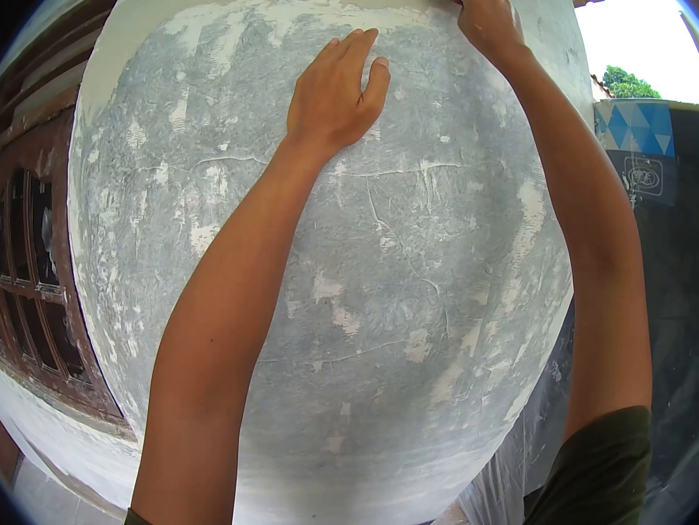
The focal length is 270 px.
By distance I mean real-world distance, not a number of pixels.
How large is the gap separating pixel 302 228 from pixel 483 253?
0.796 ft

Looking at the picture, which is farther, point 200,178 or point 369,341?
point 369,341

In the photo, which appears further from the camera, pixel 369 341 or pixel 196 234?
pixel 369 341

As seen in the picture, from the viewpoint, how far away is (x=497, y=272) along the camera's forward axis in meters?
0.350

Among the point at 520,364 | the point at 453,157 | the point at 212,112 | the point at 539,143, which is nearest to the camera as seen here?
the point at 539,143

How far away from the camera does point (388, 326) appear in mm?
342

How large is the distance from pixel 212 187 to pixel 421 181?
9.28 inches

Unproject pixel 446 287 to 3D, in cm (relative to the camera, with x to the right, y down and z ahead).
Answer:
(12.8, 3.2, 34.0)

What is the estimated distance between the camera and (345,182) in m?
0.281

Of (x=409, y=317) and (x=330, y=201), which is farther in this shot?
(x=409, y=317)

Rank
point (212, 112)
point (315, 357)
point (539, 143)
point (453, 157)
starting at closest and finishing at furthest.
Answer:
point (539, 143) → point (212, 112) → point (453, 157) → point (315, 357)

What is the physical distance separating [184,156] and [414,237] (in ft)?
0.929

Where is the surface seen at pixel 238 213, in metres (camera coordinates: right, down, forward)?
(-0.086, -0.038, 0.193)

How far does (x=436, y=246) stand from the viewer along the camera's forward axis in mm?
322

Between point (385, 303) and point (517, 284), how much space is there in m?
0.224

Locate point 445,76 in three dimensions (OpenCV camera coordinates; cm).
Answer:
(11.7, -23.3, 25.9)

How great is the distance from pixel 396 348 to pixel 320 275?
0.488ft

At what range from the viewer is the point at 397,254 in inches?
12.44

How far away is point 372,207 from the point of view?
295mm

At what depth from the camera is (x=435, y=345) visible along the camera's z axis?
1.199 ft

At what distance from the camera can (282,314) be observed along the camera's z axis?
0.311 meters

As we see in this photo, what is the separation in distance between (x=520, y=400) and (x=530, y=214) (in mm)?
426

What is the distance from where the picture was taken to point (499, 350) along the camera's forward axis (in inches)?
15.60
